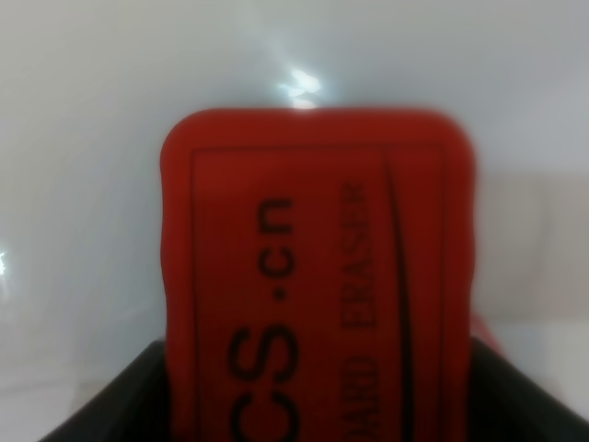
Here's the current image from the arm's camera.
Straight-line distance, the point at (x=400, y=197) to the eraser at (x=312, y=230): 15 mm.
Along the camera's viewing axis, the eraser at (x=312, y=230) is 87 mm out.
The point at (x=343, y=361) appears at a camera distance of 89 mm.
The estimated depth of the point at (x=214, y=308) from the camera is 88 mm.
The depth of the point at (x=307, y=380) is 90 mm.
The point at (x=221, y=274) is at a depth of 87 mm.
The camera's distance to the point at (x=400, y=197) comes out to 87 mm.
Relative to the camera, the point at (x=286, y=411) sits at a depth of 90 mm.
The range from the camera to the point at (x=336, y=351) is 89 mm.
